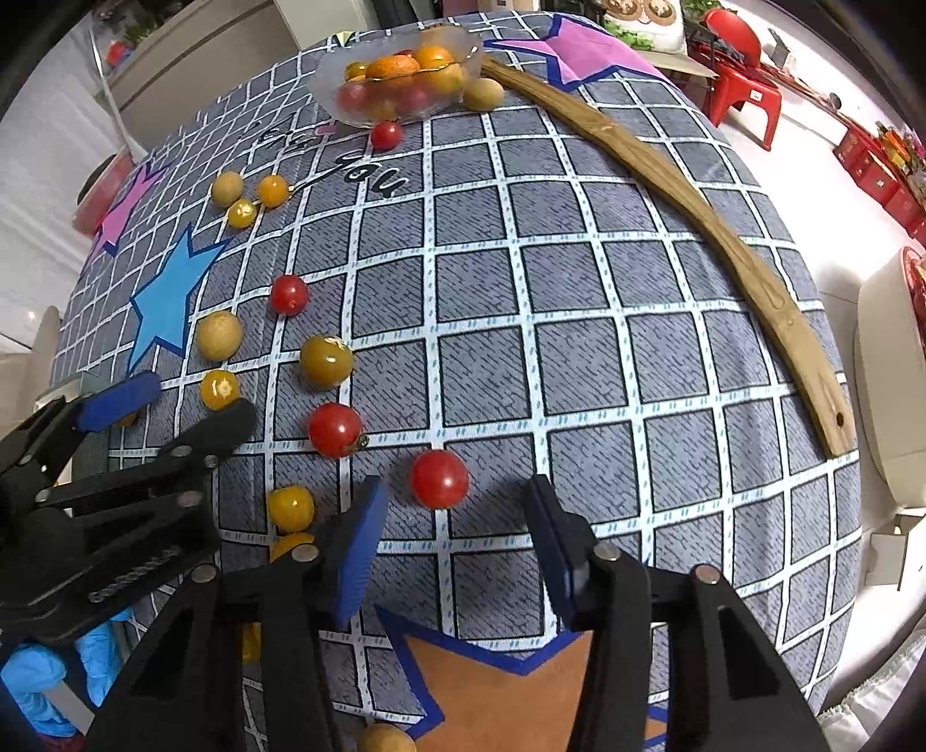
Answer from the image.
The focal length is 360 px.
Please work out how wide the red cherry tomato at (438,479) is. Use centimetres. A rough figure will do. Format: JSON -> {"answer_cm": 2}
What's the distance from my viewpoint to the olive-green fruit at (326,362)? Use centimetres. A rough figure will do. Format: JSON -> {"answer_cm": 13}
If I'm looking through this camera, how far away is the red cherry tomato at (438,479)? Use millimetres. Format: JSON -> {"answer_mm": 116}
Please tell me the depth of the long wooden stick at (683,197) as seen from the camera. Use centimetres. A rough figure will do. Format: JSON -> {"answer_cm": 14}
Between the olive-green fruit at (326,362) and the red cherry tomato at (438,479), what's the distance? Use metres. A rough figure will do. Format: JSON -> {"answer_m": 0.06}
